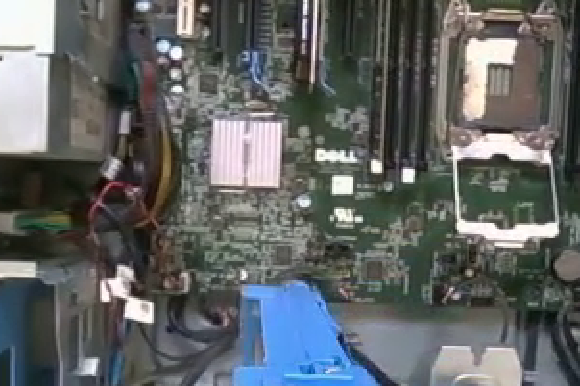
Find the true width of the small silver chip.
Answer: 0.044m.
